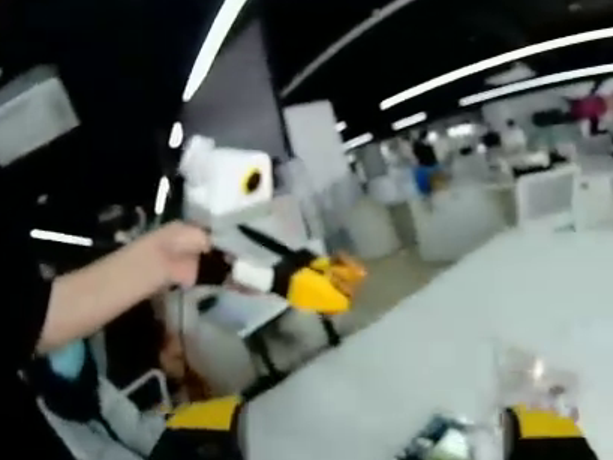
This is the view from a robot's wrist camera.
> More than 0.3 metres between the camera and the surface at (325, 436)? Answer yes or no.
yes
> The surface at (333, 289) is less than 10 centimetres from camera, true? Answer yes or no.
no
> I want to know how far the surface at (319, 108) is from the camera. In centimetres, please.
I'd say 476.4 centimetres.
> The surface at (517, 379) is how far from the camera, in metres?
The depth is 0.200 metres.
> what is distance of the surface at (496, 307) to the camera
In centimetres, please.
58.5 centimetres from the camera.
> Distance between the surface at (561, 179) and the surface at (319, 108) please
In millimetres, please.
I'd say 3963 millimetres.
